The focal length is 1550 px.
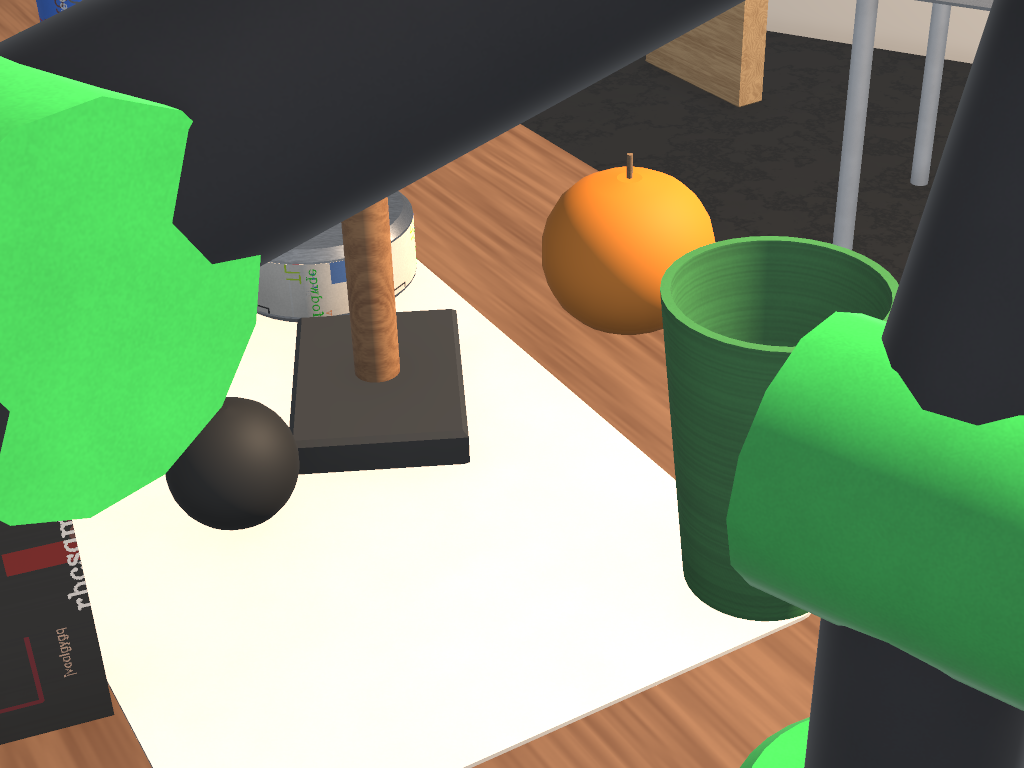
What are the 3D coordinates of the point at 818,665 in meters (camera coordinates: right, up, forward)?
(0.069, -0.064, 0.350)

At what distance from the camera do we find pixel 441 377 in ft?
1.94

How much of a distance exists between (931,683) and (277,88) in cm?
18.5

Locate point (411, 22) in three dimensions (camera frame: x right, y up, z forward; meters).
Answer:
(-0.015, 0.055, 0.236)

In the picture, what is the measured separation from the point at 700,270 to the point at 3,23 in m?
0.68

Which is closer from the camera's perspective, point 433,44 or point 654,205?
point 433,44

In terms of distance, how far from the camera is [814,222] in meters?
2.40

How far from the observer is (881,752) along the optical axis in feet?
1.11

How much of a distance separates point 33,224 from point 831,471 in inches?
6.54

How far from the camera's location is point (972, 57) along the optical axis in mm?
2947

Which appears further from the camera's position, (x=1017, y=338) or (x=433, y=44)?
(x=1017, y=338)

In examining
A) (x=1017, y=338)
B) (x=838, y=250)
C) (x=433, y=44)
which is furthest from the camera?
(x=838, y=250)

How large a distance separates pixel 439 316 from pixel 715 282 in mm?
173

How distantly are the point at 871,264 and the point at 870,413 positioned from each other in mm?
168

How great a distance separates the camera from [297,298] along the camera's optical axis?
0.65 meters

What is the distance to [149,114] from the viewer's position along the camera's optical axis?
222 millimetres

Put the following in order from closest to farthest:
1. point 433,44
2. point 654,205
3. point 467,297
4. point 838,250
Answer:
point 433,44, point 838,250, point 654,205, point 467,297

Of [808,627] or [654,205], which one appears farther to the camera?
[654,205]

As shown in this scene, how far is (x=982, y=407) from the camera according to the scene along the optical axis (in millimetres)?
300

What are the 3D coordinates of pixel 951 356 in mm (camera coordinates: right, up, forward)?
(86, 5, 303)

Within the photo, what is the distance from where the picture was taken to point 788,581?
0.33 m

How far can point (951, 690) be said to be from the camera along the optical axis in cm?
32.2

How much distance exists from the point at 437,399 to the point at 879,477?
0.29 metres
